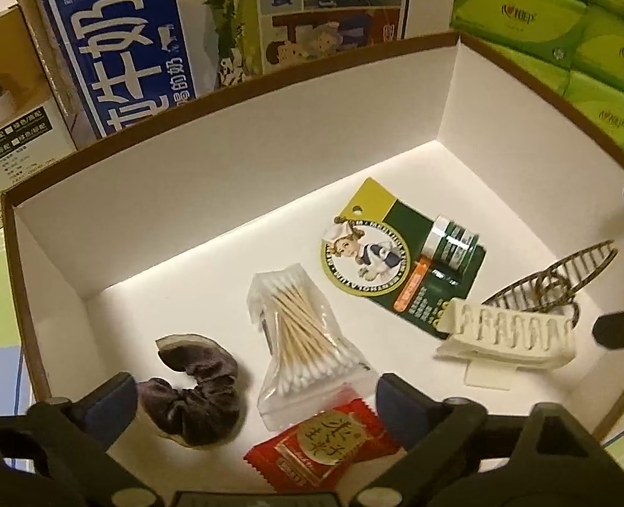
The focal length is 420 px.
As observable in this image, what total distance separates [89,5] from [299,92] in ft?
0.529

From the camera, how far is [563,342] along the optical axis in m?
0.210

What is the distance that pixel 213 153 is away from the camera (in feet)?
0.798

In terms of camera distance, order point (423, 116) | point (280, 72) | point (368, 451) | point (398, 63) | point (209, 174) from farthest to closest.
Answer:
point (423, 116), point (398, 63), point (209, 174), point (280, 72), point (368, 451)

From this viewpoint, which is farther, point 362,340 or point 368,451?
point 362,340

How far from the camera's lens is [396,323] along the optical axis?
266 mm

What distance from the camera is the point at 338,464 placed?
187mm

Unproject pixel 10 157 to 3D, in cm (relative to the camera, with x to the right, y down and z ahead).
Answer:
(-24.0, -8.2, 26.9)

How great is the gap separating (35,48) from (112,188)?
0.143 metres

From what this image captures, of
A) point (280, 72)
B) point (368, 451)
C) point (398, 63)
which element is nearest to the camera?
point (368, 451)

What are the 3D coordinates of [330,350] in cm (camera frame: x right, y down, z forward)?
(1.1, 5.5, 23.6)

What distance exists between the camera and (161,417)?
0.623 feet

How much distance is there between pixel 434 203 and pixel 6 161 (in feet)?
1.148

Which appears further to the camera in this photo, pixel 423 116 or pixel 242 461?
pixel 423 116

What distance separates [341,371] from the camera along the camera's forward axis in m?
0.230

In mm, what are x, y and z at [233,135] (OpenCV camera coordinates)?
(-46, -71, 243)

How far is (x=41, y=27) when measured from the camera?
0.219 m

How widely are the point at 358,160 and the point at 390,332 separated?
14.2cm

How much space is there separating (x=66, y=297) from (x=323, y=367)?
0.159 m

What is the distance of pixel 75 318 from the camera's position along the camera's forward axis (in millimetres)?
218

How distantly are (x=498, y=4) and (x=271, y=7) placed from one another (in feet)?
0.714

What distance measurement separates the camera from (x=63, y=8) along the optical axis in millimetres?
215

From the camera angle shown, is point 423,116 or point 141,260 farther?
point 423,116
